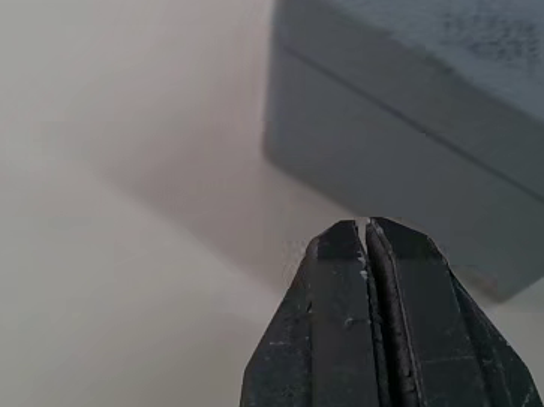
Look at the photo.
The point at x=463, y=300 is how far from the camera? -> About 2.7in from the camera.
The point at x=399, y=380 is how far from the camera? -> About 2.4in from the camera.
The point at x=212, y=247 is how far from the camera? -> About 5.9in from the camera.
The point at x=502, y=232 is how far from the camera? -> About 4.9in from the camera.
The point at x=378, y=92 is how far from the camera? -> About 4.5in from the camera.
